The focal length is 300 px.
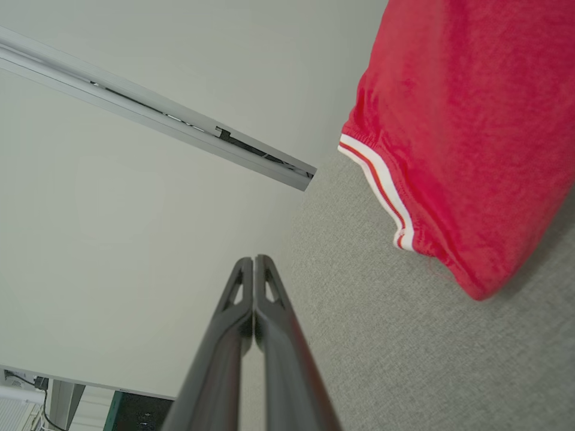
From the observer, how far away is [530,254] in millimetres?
149

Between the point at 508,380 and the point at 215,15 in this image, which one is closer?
the point at 508,380

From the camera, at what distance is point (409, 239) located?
0.180m

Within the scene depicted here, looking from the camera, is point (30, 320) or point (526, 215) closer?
point (526, 215)

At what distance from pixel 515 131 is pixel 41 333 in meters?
1.164

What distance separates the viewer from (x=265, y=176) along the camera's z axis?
717 millimetres

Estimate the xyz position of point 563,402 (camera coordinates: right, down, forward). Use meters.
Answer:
(0.107, 0.073, 0.121)

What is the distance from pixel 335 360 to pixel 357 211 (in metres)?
0.132

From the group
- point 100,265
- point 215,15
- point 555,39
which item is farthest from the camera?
point 100,265

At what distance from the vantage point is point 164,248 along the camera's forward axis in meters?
0.760

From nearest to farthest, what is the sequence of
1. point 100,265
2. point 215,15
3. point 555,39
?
point 555,39
point 215,15
point 100,265

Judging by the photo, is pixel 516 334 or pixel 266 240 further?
pixel 266 240

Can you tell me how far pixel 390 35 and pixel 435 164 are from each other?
0.351 ft

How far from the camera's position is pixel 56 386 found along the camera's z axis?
94.0 centimetres

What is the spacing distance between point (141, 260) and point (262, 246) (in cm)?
33.2

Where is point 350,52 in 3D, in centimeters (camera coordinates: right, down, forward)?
(12.6, -33.3, 61.6)

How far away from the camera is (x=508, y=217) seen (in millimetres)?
137

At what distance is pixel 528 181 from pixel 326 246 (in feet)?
0.655

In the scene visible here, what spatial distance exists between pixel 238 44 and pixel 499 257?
596 millimetres

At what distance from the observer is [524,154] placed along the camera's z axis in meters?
0.134

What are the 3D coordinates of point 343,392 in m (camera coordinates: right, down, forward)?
(0.040, 0.128, 0.217)

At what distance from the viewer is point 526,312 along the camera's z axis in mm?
142

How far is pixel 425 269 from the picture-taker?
0.634 ft
